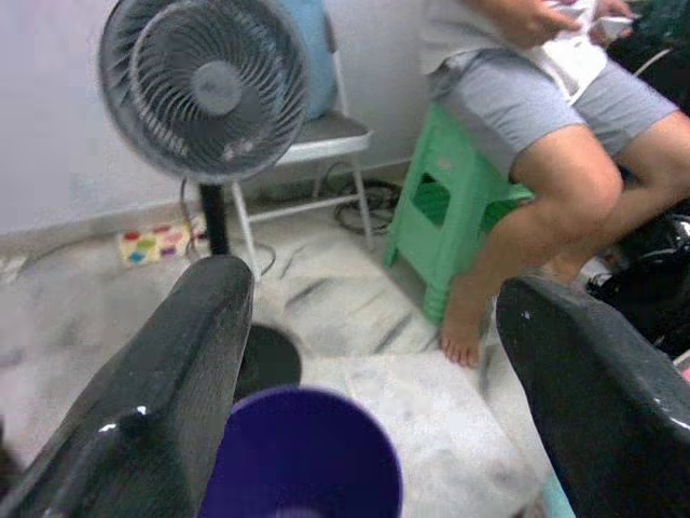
What distance is the spot at pixel column 107, row 269 from the camera at, in inches? No need to be exact. Digits only.
Answer: 48
Depth-wise, the spot at pixel column 196, row 489 or the spot at pixel column 390, row 357: which comes first?
Answer: spot at pixel column 196, row 489
Estimate, in the real 3D scene, the distance from the spot at pixel column 439, row 360 to the spot at pixel column 390, row 357. [inches] No need to be exact. Digits only.
Answer: 5
How much distance separates the camera from the spot at pixel column 120, row 103, in inches? No need to be exact. Digits only.
Answer: 20
If you measured straight from the spot at pixel column 120, row 103 to the spot at pixel column 107, row 269 with a ruler, what would you get, in inches? No need to be exact. Digits only.
Answer: 34
